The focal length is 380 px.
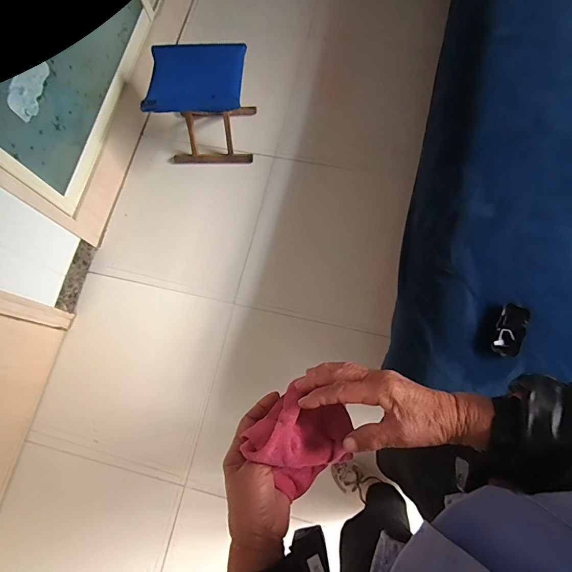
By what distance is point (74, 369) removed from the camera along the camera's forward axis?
1.318m

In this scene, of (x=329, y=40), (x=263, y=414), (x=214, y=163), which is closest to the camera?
(x=263, y=414)

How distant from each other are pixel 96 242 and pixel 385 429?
1.367 meters

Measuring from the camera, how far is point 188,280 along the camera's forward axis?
1.418 m

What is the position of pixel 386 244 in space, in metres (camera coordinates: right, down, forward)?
(0.350, -0.143, 1.314)

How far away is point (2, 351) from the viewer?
1.083 metres

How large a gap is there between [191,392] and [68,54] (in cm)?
125.4

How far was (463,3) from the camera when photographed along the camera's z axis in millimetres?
1099

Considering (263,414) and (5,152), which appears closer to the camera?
(263,414)

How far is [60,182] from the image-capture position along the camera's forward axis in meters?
1.250

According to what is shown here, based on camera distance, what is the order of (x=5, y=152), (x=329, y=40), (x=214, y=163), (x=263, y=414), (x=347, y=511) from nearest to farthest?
(x=263, y=414) → (x=5, y=152) → (x=347, y=511) → (x=214, y=163) → (x=329, y=40)

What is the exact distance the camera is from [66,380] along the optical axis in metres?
1.292

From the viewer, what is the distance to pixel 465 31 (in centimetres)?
107.0

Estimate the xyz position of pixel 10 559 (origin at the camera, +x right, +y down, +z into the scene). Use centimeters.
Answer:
(-84.3, 83.9, 115.9)

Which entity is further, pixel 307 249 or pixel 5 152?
pixel 307 249

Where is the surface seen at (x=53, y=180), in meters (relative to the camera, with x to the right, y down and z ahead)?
(-0.747, -0.339, 1.216)

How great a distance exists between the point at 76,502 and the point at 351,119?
5.550 feet

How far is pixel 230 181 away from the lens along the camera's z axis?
149.1cm

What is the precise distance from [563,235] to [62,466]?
1.580 m

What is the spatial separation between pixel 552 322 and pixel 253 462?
709mm

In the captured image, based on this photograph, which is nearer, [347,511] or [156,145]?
[347,511]

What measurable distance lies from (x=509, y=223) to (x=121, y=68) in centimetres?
145.8

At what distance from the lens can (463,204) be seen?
2.790 feet
